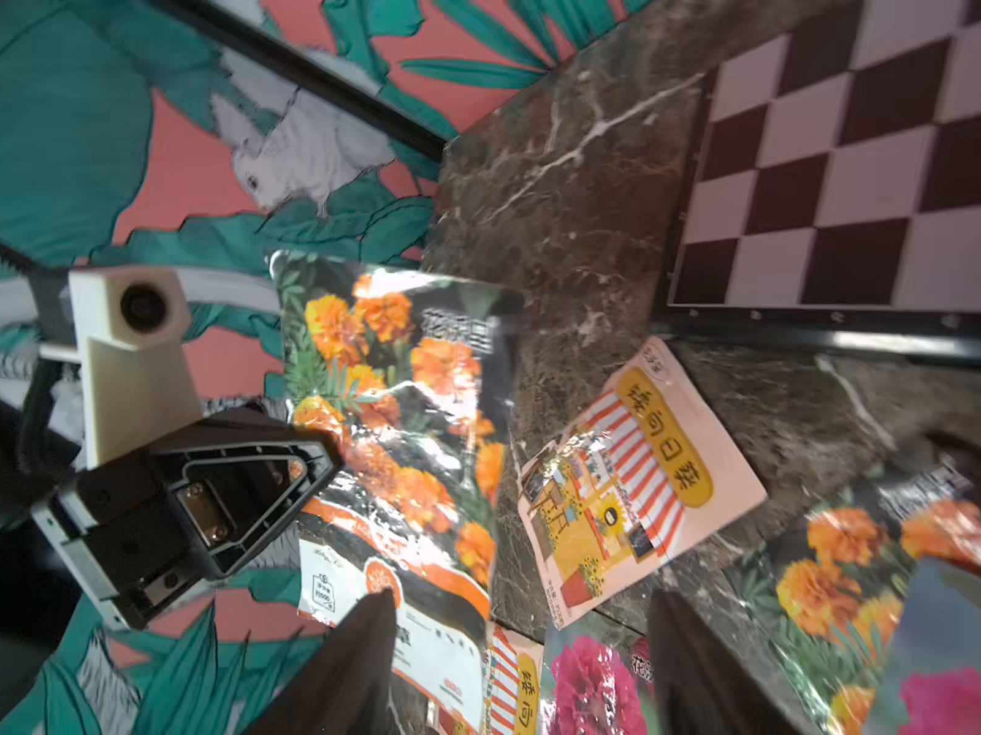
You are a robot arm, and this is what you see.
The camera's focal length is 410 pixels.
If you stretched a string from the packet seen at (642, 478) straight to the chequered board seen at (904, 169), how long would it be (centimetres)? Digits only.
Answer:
17.9
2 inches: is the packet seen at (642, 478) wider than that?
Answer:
yes
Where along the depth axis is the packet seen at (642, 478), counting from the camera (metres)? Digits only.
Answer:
0.255
